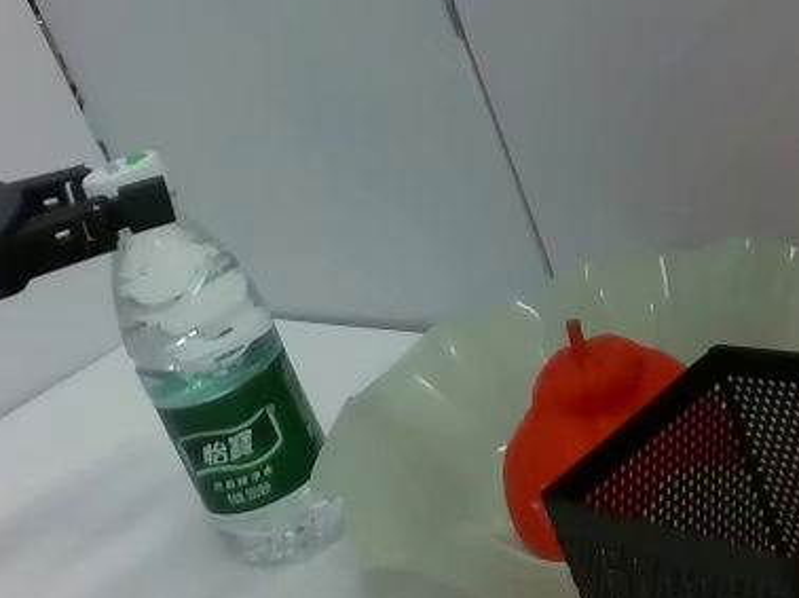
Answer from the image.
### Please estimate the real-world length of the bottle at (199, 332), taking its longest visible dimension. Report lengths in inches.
6.2in

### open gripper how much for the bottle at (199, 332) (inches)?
2.2in

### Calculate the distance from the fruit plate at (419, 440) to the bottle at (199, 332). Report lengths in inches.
4.0in

